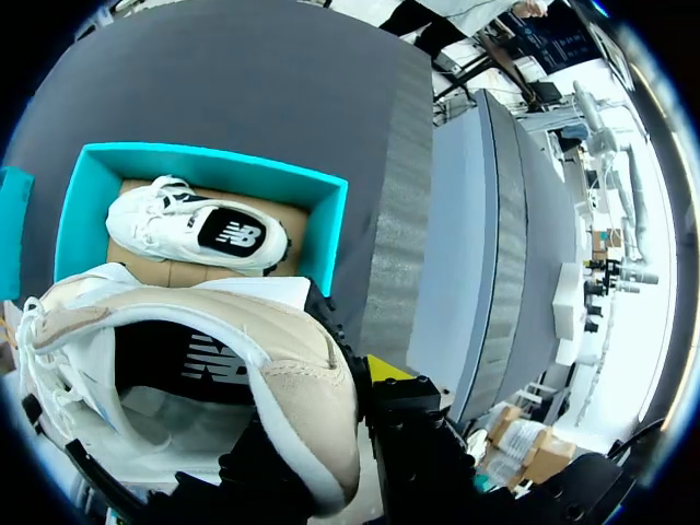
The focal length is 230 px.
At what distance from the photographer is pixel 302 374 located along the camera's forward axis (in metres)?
0.066

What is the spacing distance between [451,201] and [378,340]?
616 mm

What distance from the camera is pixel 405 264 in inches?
17.64

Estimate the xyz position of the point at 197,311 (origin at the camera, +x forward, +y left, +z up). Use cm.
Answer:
(7.1, 5.6, -1.6)

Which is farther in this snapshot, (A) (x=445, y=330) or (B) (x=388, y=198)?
(A) (x=445, y=330)

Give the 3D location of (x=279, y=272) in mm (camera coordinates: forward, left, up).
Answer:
(346, 106, -7)

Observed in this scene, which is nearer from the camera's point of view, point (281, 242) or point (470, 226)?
point (281, 242)

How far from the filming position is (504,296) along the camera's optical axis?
2.033 ft

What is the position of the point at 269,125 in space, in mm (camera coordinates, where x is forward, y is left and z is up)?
(330, 137, 249)

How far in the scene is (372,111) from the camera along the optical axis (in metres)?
0.406

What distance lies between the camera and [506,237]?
2.019 ft

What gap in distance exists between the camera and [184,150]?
0.563 ft

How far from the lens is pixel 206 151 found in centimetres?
18.1

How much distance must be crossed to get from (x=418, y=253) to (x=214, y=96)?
1.686ft

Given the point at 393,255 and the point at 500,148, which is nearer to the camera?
the point at 393,255

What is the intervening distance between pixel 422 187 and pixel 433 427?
18.88 inches

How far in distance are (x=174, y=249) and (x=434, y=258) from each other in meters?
0.812

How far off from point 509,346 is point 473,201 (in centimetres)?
53.7

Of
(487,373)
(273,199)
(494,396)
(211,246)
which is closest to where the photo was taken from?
(211,246)

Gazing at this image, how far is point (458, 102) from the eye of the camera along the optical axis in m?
1.252

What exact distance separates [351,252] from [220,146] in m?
0.295

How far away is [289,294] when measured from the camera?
121 mm

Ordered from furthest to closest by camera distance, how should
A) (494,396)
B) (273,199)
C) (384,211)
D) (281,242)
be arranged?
(494,396) > (384,211) > (273,199) > (281,242)
